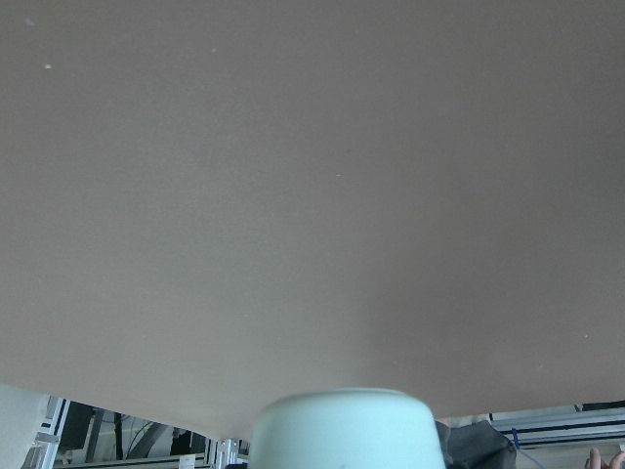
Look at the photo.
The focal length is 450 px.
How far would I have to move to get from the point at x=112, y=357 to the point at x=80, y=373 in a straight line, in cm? About 9.4 centimetres.
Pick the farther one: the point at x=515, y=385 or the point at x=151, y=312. The point at x=515, y=385.
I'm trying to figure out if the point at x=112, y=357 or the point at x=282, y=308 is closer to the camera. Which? The point at x=282, y=308.
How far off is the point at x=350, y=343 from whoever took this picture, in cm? About 46.5 centimetres.
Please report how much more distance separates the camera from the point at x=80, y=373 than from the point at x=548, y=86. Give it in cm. About 37.3 centimetres.
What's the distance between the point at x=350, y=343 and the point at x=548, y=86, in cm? About 32.8 centimetres.
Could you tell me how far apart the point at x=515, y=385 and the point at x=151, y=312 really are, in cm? About 47.0 centimetres.
